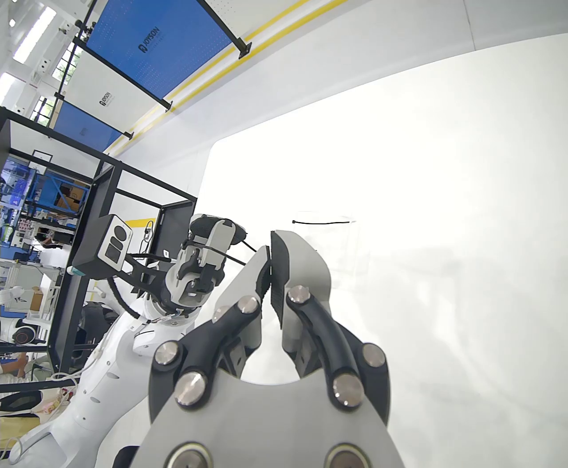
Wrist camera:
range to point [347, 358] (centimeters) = 6.3
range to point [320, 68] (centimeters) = 152.9
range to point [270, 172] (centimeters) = 48.3
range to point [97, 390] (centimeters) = 28.7
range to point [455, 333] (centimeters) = 22.9
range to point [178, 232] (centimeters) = 108.4
